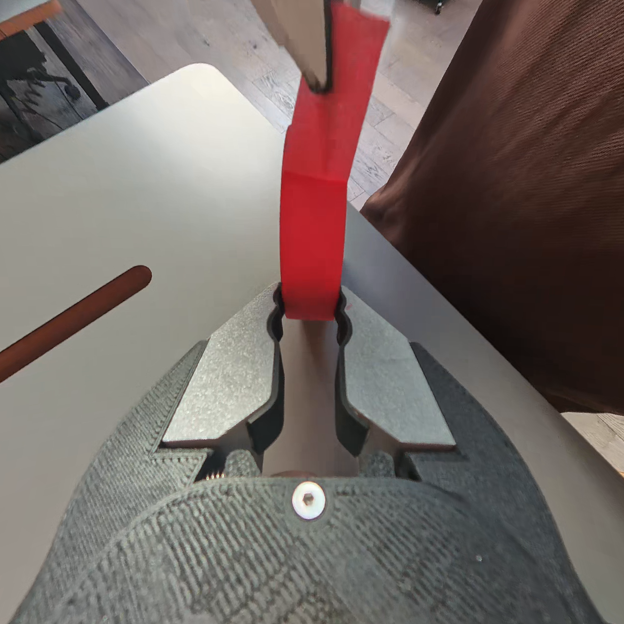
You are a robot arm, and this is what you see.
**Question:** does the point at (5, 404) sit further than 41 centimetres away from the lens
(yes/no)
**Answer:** no

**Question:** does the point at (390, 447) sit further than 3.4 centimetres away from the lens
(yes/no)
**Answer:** yes

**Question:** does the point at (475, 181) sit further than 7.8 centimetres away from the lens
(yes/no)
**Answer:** yes

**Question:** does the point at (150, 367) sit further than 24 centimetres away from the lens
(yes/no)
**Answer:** no

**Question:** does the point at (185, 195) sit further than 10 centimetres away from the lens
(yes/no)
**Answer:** yes

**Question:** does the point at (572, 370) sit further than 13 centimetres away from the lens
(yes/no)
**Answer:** yes

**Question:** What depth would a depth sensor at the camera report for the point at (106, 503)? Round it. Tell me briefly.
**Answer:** The estimated depth of the point at (106, 503) from the camera is 5 centimetres.

